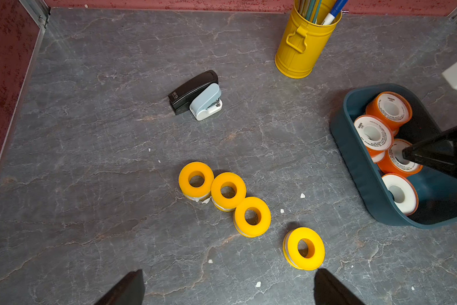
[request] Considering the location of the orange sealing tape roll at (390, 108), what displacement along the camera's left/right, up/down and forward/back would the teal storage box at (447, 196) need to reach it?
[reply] Left: 69 mm / up: 157 mm / forward: 39 mm
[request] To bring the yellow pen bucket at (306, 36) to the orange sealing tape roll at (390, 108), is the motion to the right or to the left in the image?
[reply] Right
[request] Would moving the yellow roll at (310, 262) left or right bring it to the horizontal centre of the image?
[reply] Left
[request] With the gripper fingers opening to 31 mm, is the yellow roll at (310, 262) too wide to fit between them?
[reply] Yes
